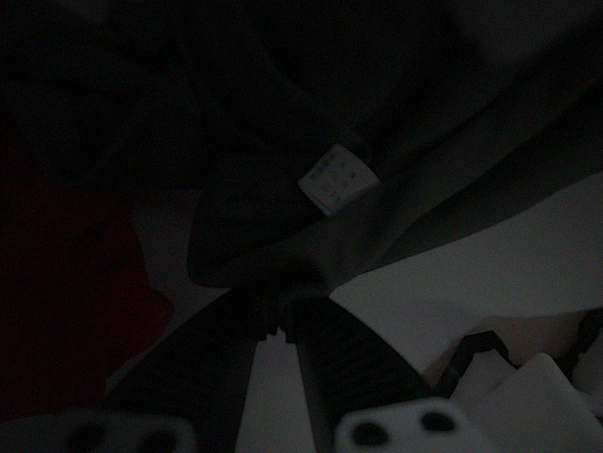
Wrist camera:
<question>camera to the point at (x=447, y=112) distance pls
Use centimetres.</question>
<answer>13.7 centimeters</answer>
